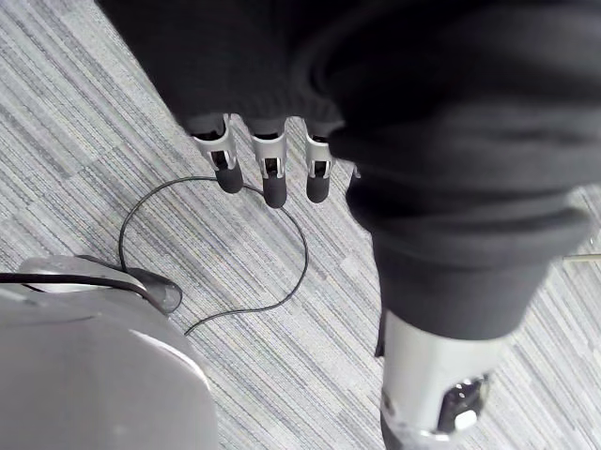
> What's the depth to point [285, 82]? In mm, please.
79 millimetres
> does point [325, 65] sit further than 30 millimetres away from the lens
yep
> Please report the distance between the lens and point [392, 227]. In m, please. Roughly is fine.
0.06 metres
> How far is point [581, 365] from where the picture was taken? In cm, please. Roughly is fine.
104 centimetres
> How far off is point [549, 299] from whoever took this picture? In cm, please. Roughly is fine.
95 centimetres
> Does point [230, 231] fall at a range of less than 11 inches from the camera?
nope
